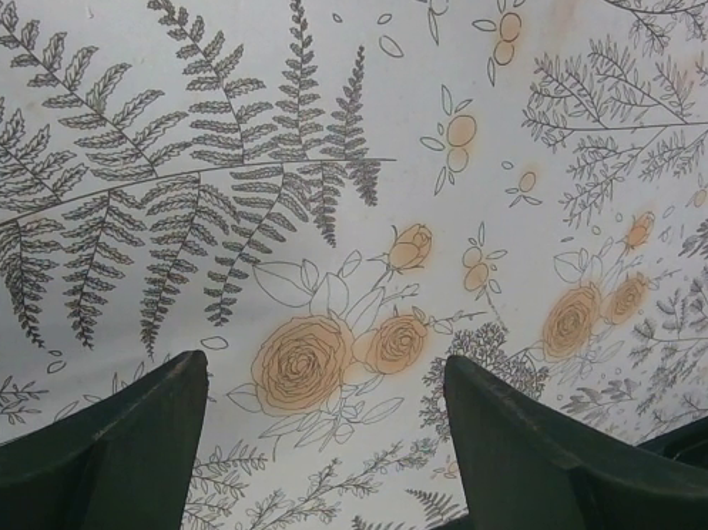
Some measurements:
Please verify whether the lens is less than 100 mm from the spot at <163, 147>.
No
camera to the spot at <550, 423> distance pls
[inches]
Approximately 3.7 in
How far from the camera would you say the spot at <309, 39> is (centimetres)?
Approximately 15.8 cm
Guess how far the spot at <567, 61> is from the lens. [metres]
Approximately 0.212 m
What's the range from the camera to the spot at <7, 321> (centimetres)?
Approximately 14.0 cm
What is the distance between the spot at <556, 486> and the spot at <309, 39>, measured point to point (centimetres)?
Approximately 13.0 cm
